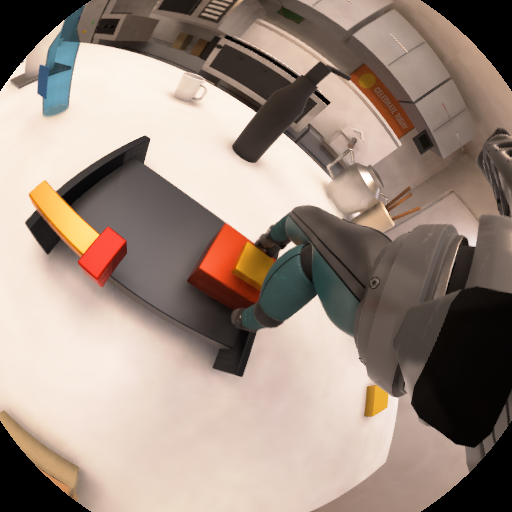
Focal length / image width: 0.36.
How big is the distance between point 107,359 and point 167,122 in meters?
0.511

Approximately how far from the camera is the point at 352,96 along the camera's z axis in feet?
4.136

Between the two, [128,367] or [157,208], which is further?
[157,208]

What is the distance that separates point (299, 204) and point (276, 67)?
3.816 feet

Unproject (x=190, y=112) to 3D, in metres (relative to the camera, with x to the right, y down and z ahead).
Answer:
(-0.205, -0.448, 0.424)

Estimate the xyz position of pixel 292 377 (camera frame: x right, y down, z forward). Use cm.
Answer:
(6.3, 21.1, 26.6)

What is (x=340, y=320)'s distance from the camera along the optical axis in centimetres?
6.3

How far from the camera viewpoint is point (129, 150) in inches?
7.37

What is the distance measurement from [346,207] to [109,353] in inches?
34.17

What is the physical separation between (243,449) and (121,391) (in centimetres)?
18.9

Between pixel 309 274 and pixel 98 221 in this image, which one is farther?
pixel 98 221

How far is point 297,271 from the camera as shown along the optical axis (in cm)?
8.8

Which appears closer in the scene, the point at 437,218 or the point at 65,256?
the point at 65,256

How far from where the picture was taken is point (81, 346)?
0.120m

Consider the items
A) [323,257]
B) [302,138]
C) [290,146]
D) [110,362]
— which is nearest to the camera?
[323,257]

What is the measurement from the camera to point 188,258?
0.211 m

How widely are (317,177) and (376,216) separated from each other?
1.071 ft

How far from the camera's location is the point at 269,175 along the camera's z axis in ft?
1.641

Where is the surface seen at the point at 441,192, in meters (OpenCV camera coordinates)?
(3.001, -1.027, 1.741)

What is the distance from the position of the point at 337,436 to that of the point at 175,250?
0.519 m

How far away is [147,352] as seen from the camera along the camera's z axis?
0.168m

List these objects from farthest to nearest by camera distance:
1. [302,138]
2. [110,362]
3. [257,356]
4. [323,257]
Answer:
[302,138] → [257,356] → [110,362] → [323,257]

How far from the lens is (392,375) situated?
32 millimetres
